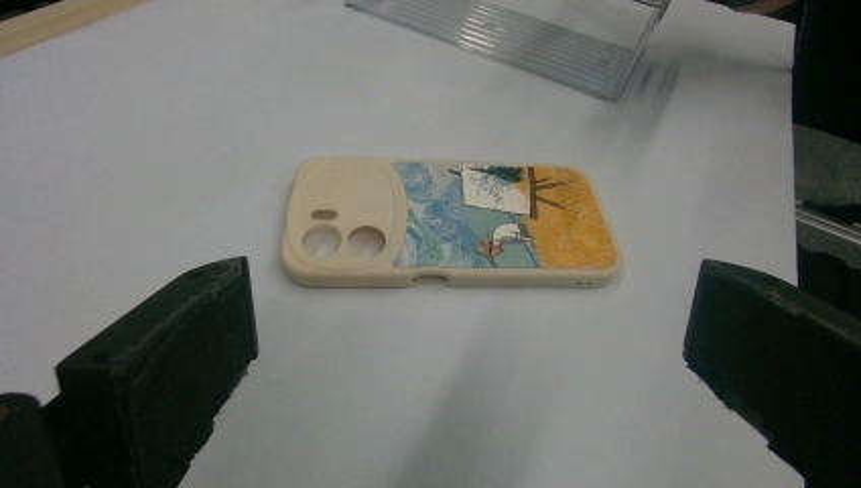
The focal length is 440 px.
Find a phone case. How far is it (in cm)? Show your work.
Pixel: (399, 222)
Endpoints: (287, 221), (604, 221)
Apparent span = 604 - 287 = 317 px
Actual span ~ 16.7 cm
Depth = focal length * actual span / apparent span = 440 * 16.7 / 317 = 23.2 cm
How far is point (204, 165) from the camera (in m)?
0.255
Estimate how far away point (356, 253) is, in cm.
22.3
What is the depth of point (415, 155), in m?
0.277
